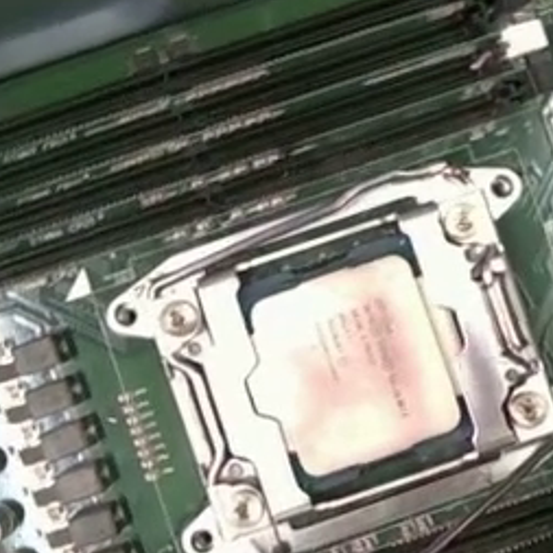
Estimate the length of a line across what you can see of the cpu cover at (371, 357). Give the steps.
Actual size ~ 8.3 cm
Edge pixels: (186, 424), (521, 303)
Size in the image = sqrt((521 - 186)**2 + (424 - 303)**2) = 356 px
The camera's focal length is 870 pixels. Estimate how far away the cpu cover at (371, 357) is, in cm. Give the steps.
Depth = focal length * actual size / size in the image = 870 * 8.3 / 356 = 20.3 cm
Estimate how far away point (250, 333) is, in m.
0.20
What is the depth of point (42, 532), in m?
0.20
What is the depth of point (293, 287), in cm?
19.9
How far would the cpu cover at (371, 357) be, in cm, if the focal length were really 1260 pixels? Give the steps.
Depth = focal length * actual size / size in the image = 1260 * 8.3 / 356 = 29.4 cm
